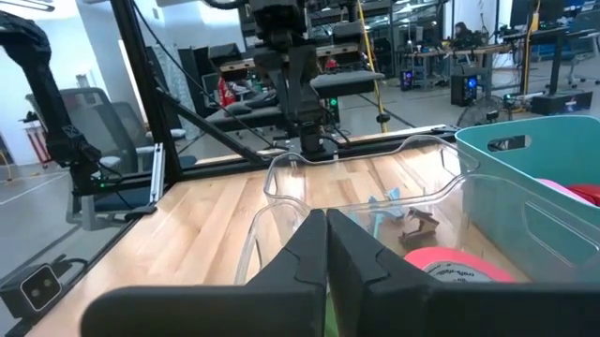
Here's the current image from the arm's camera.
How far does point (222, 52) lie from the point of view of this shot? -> 36.0 cm
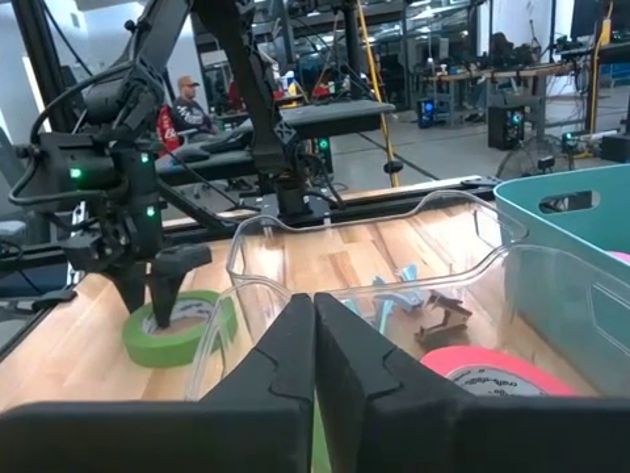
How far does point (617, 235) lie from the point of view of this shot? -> 46.4 cm
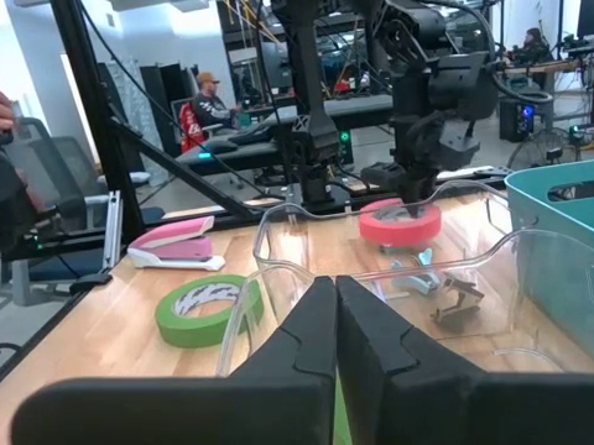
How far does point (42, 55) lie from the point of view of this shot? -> 395.0 cm
